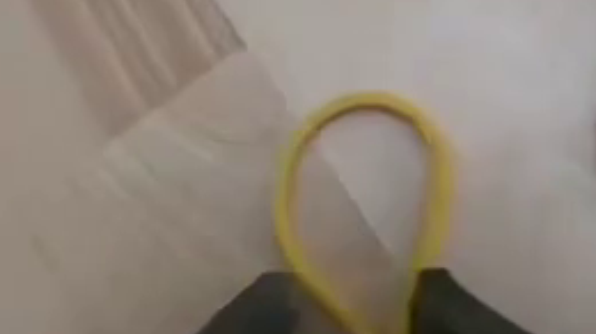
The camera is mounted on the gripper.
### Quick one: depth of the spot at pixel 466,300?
~0.095 m

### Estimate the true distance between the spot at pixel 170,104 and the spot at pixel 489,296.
~0.052 m

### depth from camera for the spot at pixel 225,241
~0.106 m

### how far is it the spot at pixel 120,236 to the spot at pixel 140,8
~0.034 m

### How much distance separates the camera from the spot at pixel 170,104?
~0.109 m

